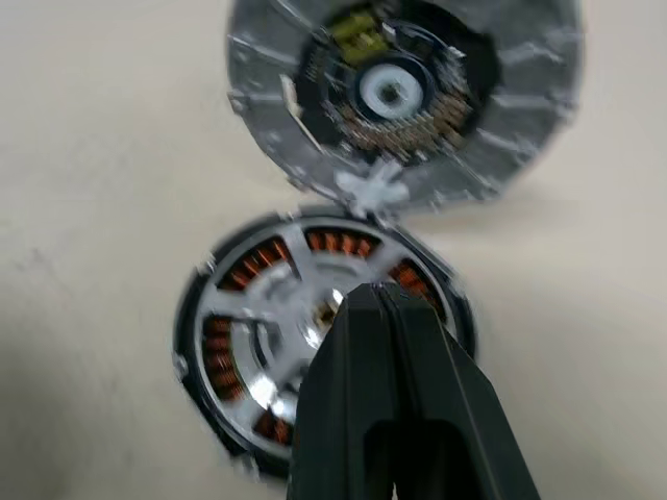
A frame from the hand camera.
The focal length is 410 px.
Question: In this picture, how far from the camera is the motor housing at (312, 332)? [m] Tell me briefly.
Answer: Along the camera's viewing axis, the motor housing at (312, 332) is 0.122 m out.

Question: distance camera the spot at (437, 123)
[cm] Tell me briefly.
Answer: The distance from the camera to the spot at (437, 123) is 12.7 cm.

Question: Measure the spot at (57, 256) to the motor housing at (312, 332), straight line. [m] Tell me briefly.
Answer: The Euclidean distance from the spot at (57, 256) to the motor housing at (312, 332) measures 0.120 m.

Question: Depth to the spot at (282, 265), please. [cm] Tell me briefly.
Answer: The estimated depth of the spot at (282, 265) from the camera is 14.0 cm.

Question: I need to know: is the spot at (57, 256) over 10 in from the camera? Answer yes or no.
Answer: No

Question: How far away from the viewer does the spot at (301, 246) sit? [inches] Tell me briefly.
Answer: The depth of the spot at (301, 246) is 5.7 in.

